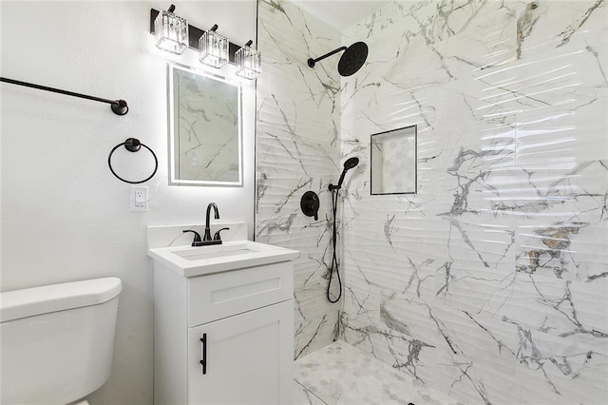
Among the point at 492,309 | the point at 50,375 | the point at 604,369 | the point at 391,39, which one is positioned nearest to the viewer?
the point at 50,375

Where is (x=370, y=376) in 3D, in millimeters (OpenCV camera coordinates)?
(428, 1115, 1760)

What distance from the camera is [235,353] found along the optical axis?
43.9 inches

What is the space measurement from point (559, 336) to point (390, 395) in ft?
2.96

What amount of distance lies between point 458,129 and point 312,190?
993 mm

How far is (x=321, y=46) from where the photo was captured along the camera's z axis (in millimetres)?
2092

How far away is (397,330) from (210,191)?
4.88 feet

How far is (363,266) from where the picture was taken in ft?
6.69

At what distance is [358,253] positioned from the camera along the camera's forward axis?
81.7 inches

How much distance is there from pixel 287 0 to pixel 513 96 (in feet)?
4.99

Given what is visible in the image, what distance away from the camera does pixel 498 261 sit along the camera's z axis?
55.4 inches

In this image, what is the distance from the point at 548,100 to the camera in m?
1.26

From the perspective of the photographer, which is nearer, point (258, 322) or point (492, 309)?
point (258, 322)

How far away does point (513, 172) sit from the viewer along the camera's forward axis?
1354 mm

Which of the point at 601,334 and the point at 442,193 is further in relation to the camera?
the point at 442,193

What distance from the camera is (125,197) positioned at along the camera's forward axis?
1291 millimetres

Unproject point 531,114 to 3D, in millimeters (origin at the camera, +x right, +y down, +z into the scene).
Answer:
(1077, -416, 1303)

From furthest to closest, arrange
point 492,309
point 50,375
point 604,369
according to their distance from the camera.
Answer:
point 492,309, point 604,369, point 50,375

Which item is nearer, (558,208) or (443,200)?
(558,208)

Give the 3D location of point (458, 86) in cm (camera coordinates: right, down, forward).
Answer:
(87, -65, 156)

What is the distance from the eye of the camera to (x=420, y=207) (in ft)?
5.65

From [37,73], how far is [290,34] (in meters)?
1.41

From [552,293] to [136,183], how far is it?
1996 mm
